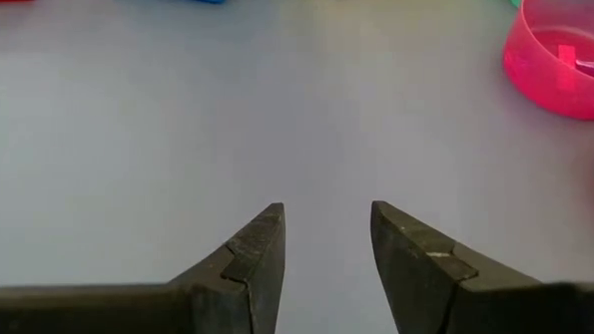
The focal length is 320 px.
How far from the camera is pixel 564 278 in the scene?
0.617 ft

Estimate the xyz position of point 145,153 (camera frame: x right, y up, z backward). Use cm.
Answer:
(-11.0, 1.0, -23.5)

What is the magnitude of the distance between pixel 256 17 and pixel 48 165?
20.8 centimetres

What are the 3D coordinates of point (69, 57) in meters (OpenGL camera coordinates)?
(-0.201, 0.097, -0.282)

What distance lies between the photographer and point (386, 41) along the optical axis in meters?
0.278

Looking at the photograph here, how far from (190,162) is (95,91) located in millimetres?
112

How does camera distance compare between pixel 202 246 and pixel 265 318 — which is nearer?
pixel 265 318

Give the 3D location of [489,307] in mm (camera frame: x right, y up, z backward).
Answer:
(29, -21, -49)

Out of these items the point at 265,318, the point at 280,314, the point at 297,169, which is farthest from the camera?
the point at 297,169

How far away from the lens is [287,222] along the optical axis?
0.208m

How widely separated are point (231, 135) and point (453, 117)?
0.165 meters

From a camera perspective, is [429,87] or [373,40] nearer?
[429,87]

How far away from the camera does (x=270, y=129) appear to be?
0.790 ft

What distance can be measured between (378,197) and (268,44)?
0.536ft

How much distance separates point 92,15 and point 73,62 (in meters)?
0.061

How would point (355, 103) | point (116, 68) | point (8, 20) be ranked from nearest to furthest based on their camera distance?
point (355, 103) → point (116, 68) → point (8, 20)

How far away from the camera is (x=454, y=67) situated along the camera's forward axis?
0.861ft

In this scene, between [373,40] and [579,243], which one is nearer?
[579,243]

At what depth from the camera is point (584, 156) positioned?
22.3 centimetres

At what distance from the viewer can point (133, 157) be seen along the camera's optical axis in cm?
23.4

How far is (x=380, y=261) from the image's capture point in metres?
0.095

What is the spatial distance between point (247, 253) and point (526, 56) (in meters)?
0.251

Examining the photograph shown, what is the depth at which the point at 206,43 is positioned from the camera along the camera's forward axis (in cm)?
28.4
